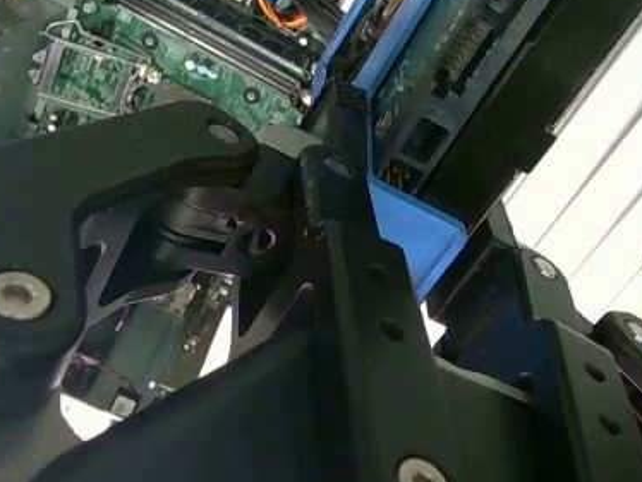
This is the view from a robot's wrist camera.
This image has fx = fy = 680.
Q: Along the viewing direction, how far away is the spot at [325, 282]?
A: Around 9.2 cm.
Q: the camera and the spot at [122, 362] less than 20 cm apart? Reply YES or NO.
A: NO
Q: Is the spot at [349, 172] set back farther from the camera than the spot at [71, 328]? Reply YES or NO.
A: YES
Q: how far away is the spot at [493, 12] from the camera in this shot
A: I'd say 11.3 cm.
